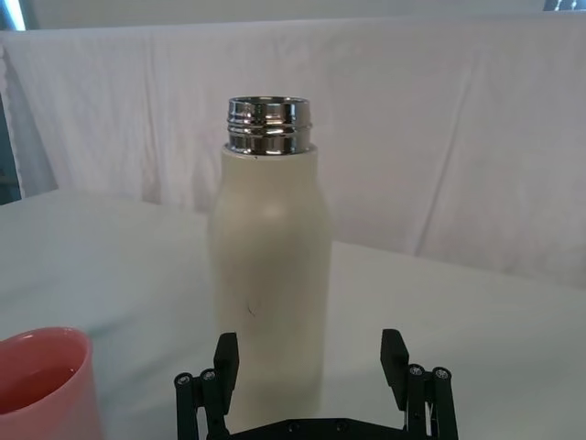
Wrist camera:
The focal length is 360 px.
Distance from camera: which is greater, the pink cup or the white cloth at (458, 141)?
the white cloth
